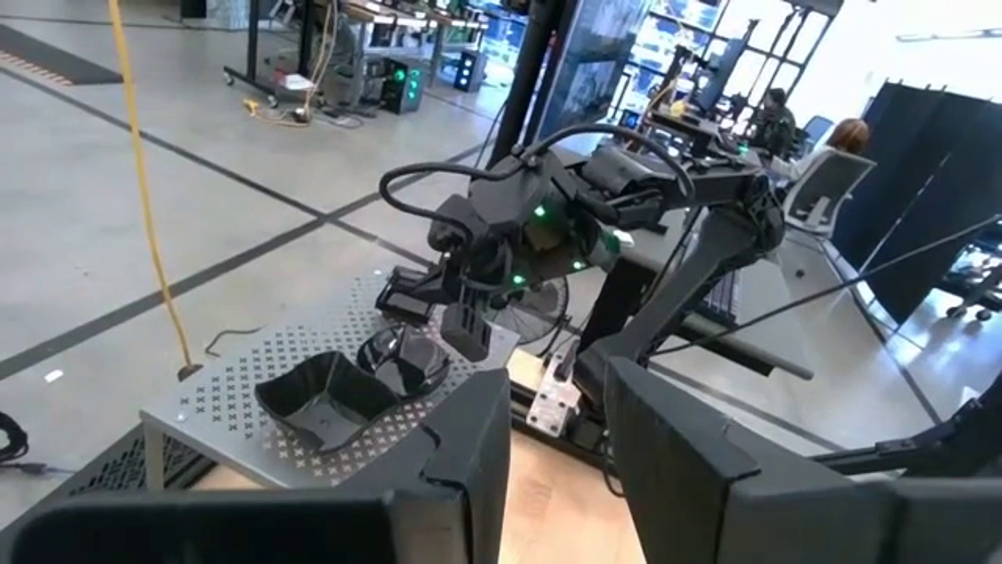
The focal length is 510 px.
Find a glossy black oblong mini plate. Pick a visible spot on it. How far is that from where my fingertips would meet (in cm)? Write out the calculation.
Where the fingertips would meet: at (552, 376), depth ≈ 11.0 cm
Glossy black oblong mini plate: at (324, 400), depth ≈ 44.4 cm
Ahead = object depth - fingertip depth = 44.4 - 11.0 = 33.4 cm
Right of the fingertips ≈ -16.8 cm
Down from the fingertips ≈ 8.0 cm
Straight-line distance = √(ahead² + right² + down²) = √(33.4² + (-16.8)² + 8.0²) = 38.2 cm
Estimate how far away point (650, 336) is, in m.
0.634
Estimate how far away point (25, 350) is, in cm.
154.7
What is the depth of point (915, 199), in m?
3.980
